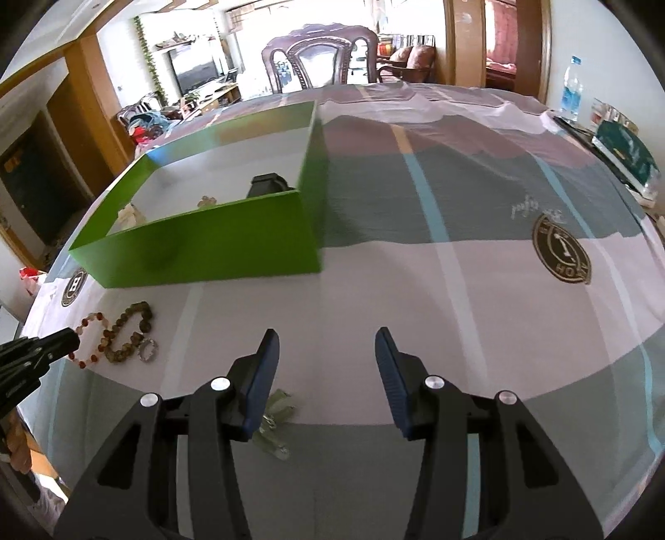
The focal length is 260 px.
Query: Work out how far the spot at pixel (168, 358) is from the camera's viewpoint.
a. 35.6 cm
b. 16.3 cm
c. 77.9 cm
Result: b
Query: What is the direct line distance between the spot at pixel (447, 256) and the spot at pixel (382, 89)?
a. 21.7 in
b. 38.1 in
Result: a
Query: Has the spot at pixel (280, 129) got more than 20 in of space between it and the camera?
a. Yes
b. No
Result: b
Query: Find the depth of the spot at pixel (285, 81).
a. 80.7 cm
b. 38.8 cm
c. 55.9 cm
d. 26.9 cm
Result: a
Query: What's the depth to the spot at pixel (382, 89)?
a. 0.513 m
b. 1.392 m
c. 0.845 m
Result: a
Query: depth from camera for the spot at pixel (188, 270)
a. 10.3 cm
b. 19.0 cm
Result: b
